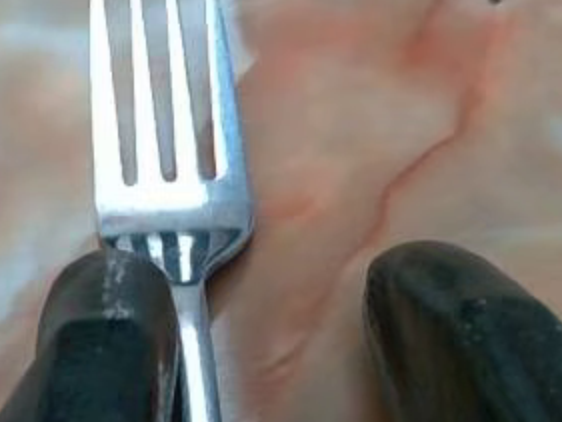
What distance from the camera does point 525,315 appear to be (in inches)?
3.32

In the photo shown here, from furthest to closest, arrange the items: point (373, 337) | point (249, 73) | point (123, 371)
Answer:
point (249, 73) > point (373, 337) > point (123, 371)

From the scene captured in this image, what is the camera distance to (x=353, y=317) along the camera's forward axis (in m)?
0.113

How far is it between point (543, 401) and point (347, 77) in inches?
3.58

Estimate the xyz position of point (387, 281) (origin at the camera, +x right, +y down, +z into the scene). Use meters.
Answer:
(0.013, 0.009, 0.107)

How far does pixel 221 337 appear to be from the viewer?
0.108 m

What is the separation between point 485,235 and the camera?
126 millimetres

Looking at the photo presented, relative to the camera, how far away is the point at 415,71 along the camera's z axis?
0.502 feet

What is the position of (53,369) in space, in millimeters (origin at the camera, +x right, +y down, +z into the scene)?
(-24, 17, 81)

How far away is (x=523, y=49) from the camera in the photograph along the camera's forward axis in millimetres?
161

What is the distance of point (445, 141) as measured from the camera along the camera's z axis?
140mm

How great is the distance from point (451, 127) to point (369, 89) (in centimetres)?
1.6

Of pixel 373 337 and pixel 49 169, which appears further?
pixel 49 169

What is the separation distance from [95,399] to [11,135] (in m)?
0.071

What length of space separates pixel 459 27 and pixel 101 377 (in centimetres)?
11.2

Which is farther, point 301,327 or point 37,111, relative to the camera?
point 37,111

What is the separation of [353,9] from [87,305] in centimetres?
9.5

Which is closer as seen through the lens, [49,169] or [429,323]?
[429,323]

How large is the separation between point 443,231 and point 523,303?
3.9 centimetres

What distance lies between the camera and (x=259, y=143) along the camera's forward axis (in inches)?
5.33

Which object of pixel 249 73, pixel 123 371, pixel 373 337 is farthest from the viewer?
pixel 249 73

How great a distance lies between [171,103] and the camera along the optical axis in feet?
0.454

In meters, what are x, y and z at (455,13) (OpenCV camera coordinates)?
(0.033, -0.038, 0.168)
